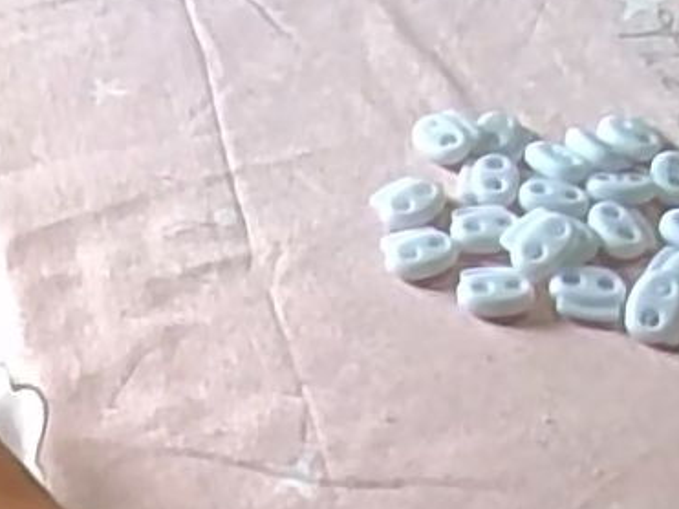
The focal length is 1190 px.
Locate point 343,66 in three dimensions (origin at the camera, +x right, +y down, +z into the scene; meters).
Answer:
(0.001, -0.065, 0.418)

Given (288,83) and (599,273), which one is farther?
(288,83)

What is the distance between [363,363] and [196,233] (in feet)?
0.230

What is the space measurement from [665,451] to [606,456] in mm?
16

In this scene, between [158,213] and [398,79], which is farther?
[398,79]

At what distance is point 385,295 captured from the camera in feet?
1.123

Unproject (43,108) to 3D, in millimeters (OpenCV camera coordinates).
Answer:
(-98, -48, 398)

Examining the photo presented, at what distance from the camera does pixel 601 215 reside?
364 millimetres

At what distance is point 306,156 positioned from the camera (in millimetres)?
386

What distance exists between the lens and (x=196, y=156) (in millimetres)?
382

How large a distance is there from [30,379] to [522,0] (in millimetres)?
243

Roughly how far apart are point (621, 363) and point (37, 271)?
0.168 meters

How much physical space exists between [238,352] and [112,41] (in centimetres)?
14.8

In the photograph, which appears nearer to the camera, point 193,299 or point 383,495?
point 383,495

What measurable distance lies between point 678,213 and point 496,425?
102mm

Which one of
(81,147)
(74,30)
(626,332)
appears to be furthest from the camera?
(74,30)

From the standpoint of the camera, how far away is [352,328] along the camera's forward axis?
1.093 ft

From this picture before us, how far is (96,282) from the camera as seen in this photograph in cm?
34.2

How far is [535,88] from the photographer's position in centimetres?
41.7

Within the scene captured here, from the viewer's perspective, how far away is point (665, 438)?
0.312 metres

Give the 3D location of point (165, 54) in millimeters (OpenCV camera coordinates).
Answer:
(-60, -69, 417)

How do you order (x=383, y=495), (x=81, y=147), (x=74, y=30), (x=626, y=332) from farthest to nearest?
(x=74, y=30), (x=81, y=147), (x=626, y=332), (x=383, y=495)

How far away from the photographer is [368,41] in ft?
1.415
